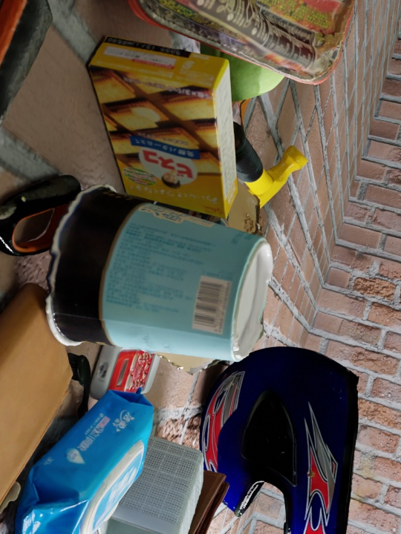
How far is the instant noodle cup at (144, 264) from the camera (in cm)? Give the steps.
Edges: (48, 274), (272, 274)
True size ~ 14.4 cm
Size in the image = 272 - 48 = 224 px
Focal length ~ 680 px
Distance from the camera = focal length * true size / size in the image = 680 * 14.4 / 224 = 43.7 cm
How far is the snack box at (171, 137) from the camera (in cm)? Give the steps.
Edges: (163, 46), (163, 203)
True size ~ 11.2 cm
Size in the image = 203 - 46 = 157 px
Distance from the camera = focal length * true size / size in the image = 680 * 11.2 / 157 = 48.5 cm
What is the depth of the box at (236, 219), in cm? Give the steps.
Edges: (257, 198), (180, 368)
True size ~ 15.3 cm
Size in the image = sqrt((257 - 180)**2 + (368 - 198)**2) = 187 px
Distance from the camera = focal length * true size / size in the image = 680 * 15.3 / 187 = 55.6 cm
